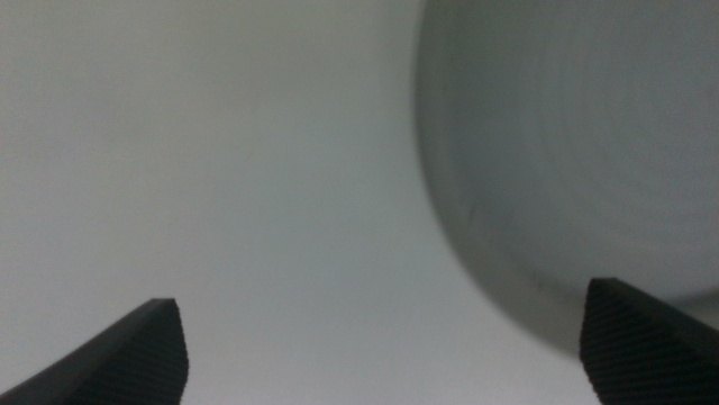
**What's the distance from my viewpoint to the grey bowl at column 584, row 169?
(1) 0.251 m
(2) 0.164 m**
(2)

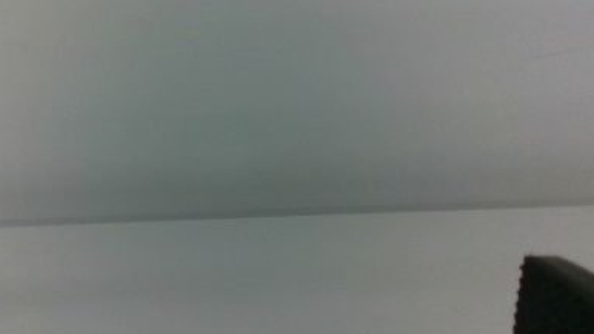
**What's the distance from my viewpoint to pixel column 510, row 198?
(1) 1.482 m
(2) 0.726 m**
(2)

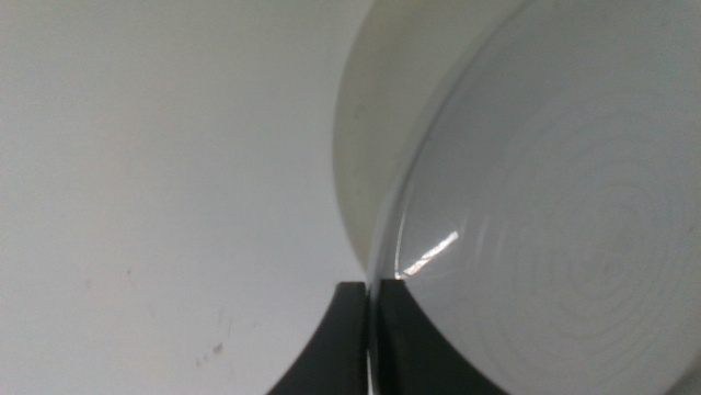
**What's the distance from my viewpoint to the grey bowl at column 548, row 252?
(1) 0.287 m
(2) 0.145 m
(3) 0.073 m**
(2)

